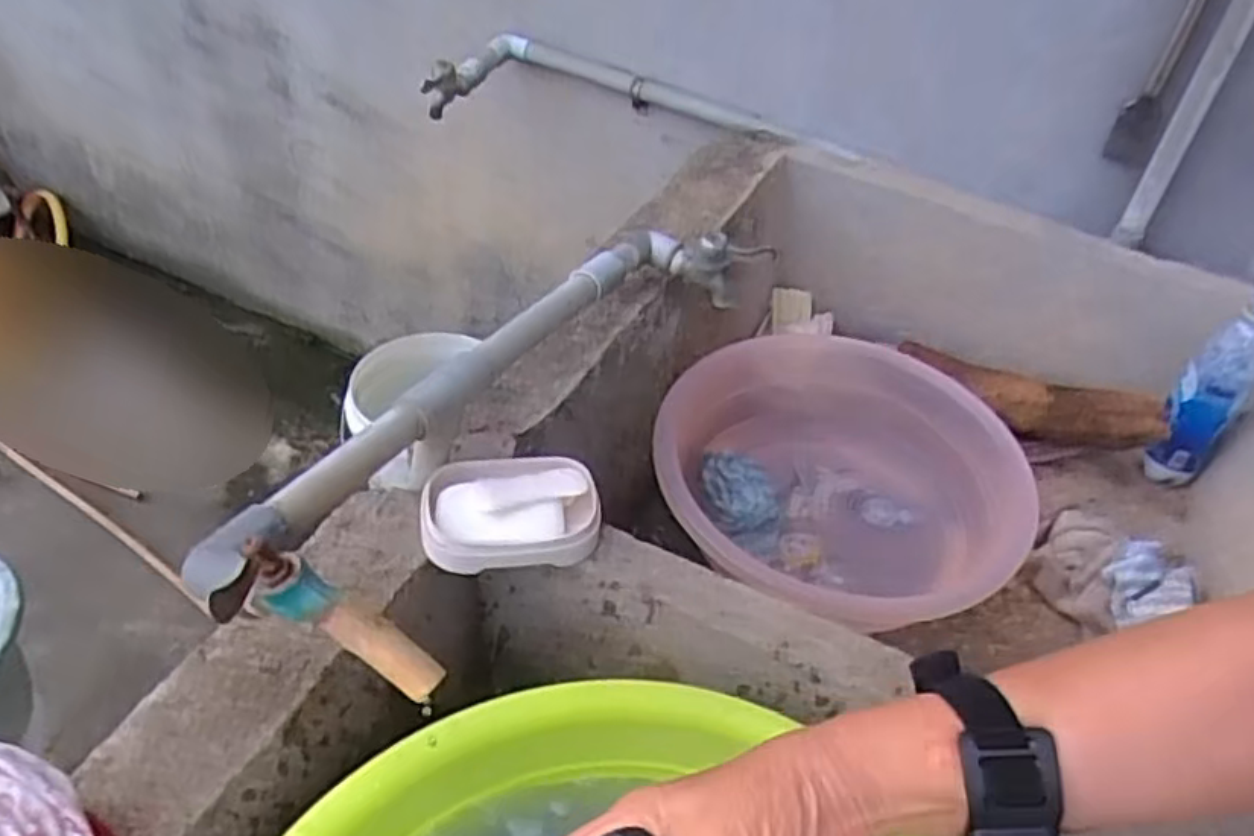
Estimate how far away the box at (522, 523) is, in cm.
66.2
